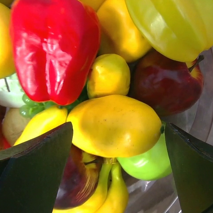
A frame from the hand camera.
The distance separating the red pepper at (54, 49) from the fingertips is 80 mm.
